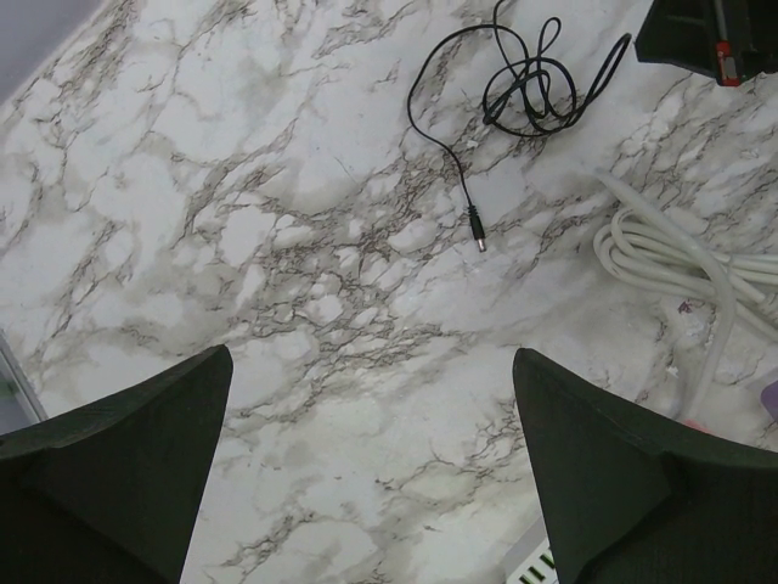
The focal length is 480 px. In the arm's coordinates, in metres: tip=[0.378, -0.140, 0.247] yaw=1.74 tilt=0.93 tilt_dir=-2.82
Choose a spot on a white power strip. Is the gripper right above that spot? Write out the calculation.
White power strip: pixel (528, 565)
Where the gripper would land: (441, 333)
Offset right in the picture ≈ 0.063 m
Offset up in the picture ≈ -0.163 m
Picture right, in the arm's axes = (cos(yaw), sin(yaw)) = (cos(1.74), sin(1.74)) = (-0.168, 0.986)
Picture up, in the arm's axes = (-sin(yaw), cos(yaw)) = (-0.986, -0.168)
Move = offset right × picture right + offset up × picture up = 0.063 × (-0.168, 0.986) + (-0.163) × (-0.986, -0.168) = (0.150, 0.090) m
New position = tip + move = (0.378, -0.140) + (0.150, 0.090) = (0.528, -0.050) m
Distance to move = √(0.150² + 0.090²) = 0.175 m
Lined up (within 0.02 m)? 0.175 ≥ 0.02, so no
